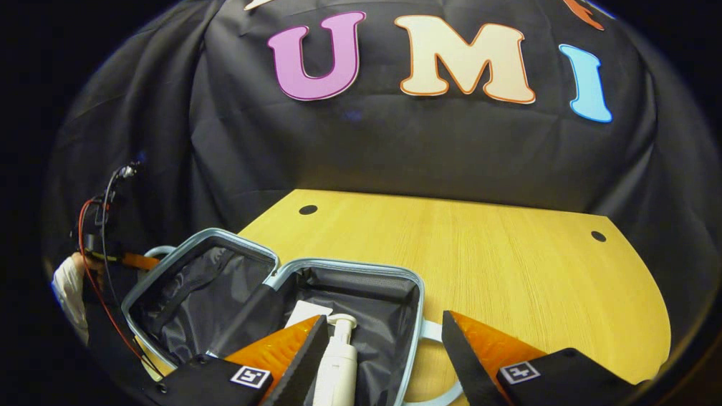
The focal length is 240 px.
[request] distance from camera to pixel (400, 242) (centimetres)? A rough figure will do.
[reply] 49 cm
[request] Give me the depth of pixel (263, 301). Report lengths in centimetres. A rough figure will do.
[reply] 28 cm
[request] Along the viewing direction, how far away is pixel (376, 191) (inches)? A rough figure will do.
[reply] 28 in
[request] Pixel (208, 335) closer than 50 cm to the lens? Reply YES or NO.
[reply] YES
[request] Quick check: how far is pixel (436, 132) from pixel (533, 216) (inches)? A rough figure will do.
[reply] 16 in
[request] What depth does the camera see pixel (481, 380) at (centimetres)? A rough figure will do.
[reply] 6 cm
